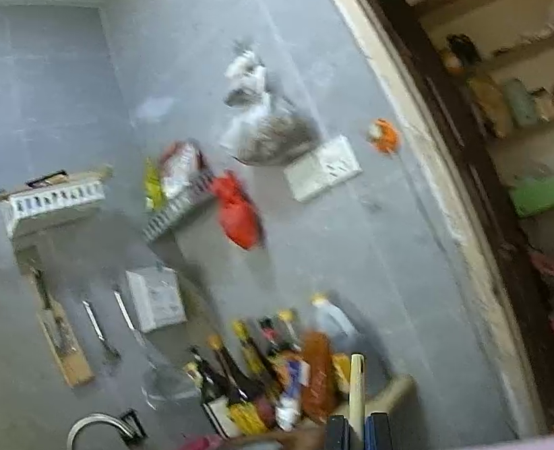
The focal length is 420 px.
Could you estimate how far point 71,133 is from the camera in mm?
1119

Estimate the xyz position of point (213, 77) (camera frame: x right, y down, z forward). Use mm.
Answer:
(-180, -401, 1065)

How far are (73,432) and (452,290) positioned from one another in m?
0.81

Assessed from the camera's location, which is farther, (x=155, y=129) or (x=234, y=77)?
(x=155, y=129)

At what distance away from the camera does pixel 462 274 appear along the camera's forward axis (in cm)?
76.6

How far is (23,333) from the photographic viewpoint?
0.81m

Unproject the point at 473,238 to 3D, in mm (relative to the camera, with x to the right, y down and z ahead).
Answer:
(381, 14, 749)

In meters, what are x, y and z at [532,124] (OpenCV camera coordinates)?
(1.174, -0.547, 1.678)

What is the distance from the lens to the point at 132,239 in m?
1.14

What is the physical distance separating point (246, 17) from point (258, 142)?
1.231 feet

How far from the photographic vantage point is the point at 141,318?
102.7 cm

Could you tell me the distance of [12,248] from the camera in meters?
0.87

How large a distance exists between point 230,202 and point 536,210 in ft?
4.61

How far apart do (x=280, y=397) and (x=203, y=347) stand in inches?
9.26

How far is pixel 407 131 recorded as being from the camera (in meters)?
0.79

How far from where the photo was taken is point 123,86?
131.4cm

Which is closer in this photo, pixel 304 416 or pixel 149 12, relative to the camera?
pixel 304 416

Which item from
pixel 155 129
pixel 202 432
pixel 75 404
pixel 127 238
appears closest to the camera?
pixel 75 404

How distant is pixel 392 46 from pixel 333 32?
132 mm

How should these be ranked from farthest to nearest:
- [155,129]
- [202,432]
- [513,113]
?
[513,113] > [155,129] > [202,432]

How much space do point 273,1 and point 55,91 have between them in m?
0.70

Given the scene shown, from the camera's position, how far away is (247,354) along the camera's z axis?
1.01m

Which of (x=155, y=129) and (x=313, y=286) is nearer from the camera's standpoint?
(x=313, y=286)
